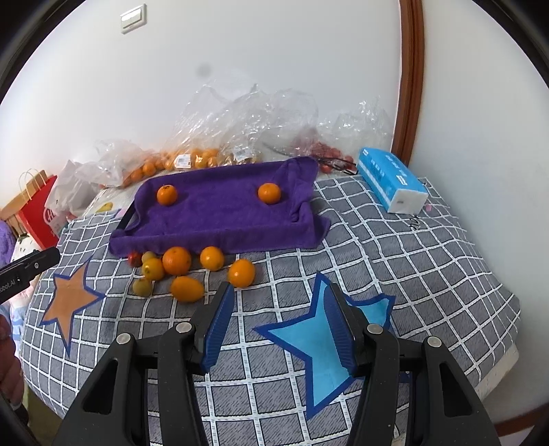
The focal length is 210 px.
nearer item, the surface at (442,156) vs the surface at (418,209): The surface at (418,209)
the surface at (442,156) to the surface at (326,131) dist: 32.7 cm
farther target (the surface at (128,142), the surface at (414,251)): The surface at (128,142)
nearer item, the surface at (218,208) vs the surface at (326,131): The surface at (218,208)
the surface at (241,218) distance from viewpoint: 34.1 cm
